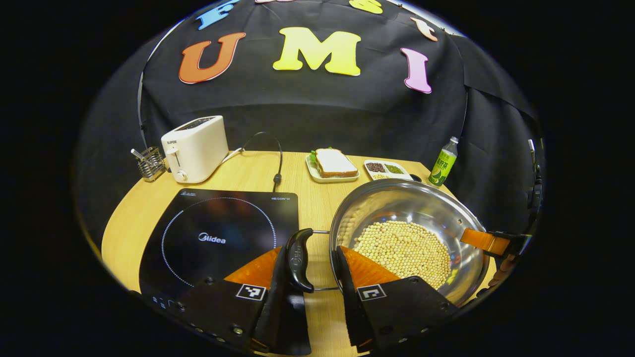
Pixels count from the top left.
- Need the farther of the beans at (402,248) and the pot at (397,198) from the camera.
A) the pot
B) the beans
- A)
- Compute the norm of the vector from the beans at (402,248) to point (205,192).
A) 390 millimeters
B) 700 millimeters
- A)
- Please report the distance between the lens and point (246,125).
A) 387 millimeters
B) 1361 millimeters
C) 589 millimeters
D) 895 millimeters
- C)
- Which is closer to the camera if you compare the cooktop at (218,223) and point (345,115)?
A) point (345,115)
B) the cooktop at (218,223)
- B)
